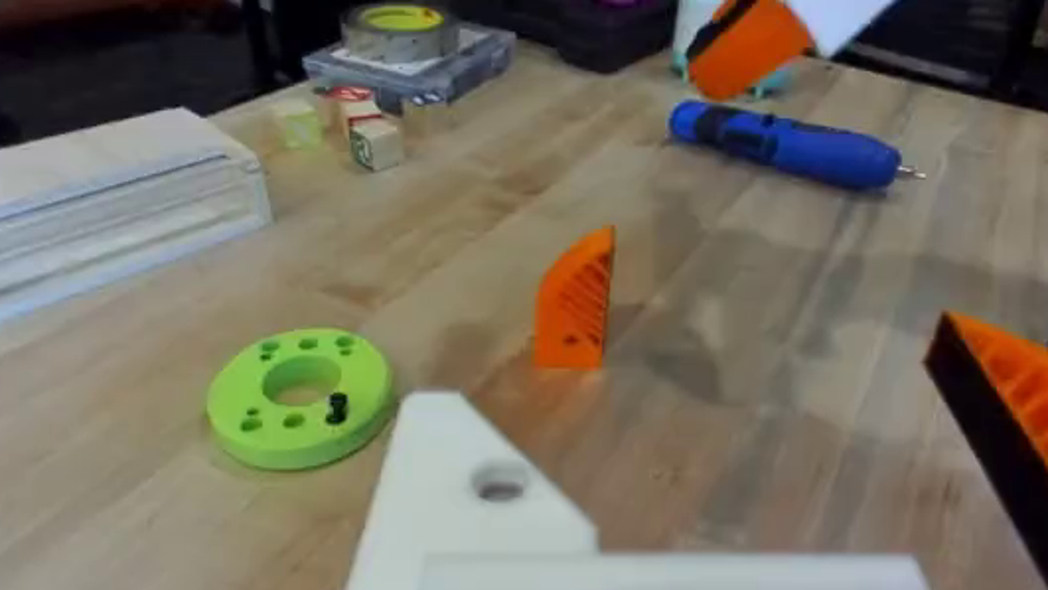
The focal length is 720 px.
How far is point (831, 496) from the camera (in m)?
0.362
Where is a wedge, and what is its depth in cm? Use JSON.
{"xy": [577, 300], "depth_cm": 39.9}
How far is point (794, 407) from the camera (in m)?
0.411
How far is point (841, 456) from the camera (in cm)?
38.5
